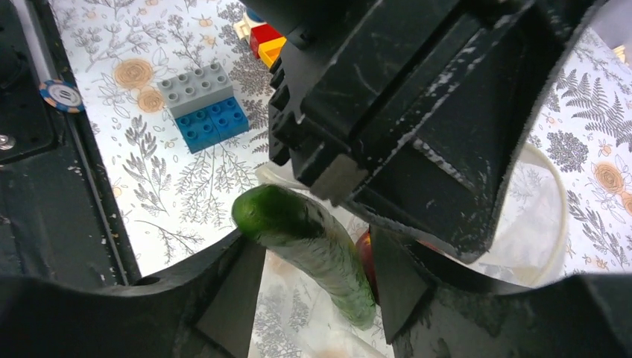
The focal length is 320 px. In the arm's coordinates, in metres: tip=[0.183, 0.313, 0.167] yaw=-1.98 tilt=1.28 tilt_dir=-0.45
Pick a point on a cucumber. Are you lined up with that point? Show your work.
Cucumber: pixel (279, 218)
Going straight down, the gripper lands at: (317, 222)
Gap right in the picture: about -0.018 m
Gap up in the picture: about -0.016 m
Picture right, in the arm's axes = (cos(yaw), sin(yaw)) = (cos(-1.98), sin(-1.98)) = (-0.398, -0.917)
Picture up, in the arm's axes = (-sin(yaw), cos(yaw)) = (0.917, -0.398)
Move = gap right * picture right + gap up * picture up = -0.018 * (-0.398, -0.917) + (-0.016) * (0.917, -0.398) = (-0.008, 0.023) m
New position = tip + move = (0.183, 0.313) + (-0.008, 0.023) = (0.175, 0.336) m
Length of the move = sqrt((-0.008)^2 + 0.023^2) = 0.024 m
Lined up (within 0.02 m)? 0.024 >= 0.02, so no
